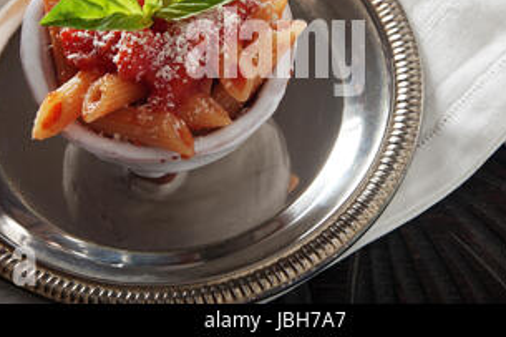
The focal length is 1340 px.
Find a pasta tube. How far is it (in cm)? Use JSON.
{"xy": [62, 105], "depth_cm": 48.4}
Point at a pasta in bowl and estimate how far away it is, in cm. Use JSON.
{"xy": [158, 48], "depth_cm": 49.1}
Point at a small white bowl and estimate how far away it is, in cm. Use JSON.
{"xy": [123, 148], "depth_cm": 49.3}
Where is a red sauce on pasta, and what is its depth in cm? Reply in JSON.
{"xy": [156, 40], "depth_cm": 49.2}
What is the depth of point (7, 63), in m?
0.560
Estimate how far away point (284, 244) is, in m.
0.508
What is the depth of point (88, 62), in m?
0.497
